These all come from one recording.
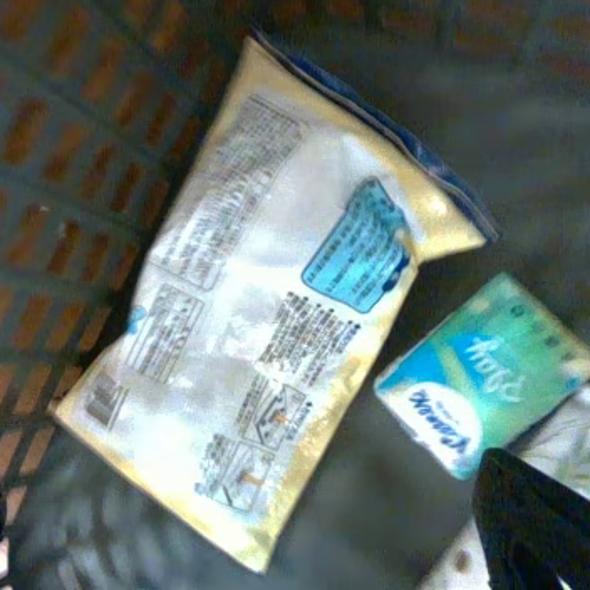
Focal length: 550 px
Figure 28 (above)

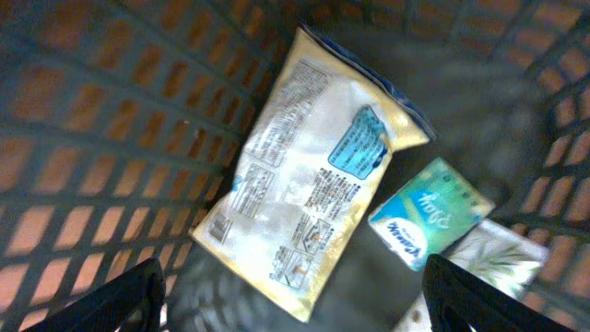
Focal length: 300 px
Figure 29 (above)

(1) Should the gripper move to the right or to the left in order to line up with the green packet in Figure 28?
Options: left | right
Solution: right
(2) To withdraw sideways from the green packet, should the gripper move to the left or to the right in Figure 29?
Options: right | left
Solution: left
